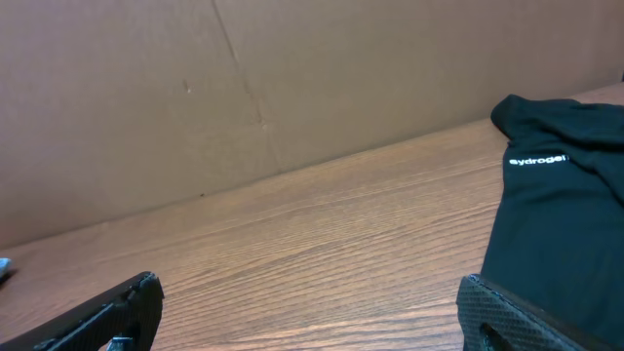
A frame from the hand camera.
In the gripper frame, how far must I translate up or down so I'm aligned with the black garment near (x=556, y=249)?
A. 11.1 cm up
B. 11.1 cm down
B
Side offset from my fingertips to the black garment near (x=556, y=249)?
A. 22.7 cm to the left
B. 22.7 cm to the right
B
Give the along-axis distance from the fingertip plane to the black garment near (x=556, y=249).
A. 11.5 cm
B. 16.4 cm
B
